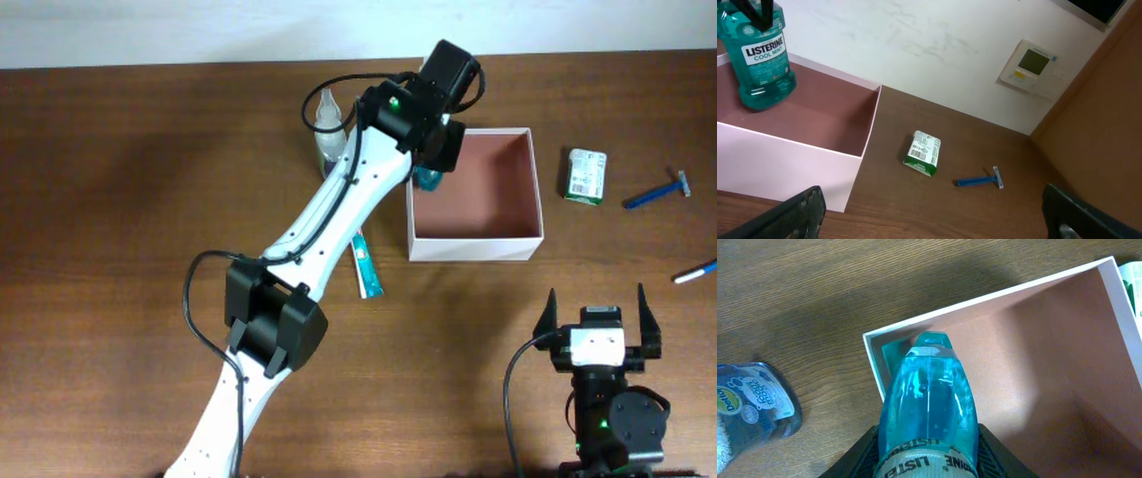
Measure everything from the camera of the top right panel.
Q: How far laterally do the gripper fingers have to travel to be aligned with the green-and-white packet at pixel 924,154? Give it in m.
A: left: 0.007 metres
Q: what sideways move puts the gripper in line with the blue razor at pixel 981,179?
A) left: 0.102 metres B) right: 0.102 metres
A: B
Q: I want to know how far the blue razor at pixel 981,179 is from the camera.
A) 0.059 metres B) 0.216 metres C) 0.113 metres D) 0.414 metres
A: D
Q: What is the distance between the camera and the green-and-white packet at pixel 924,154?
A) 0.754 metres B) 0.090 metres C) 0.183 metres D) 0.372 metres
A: D
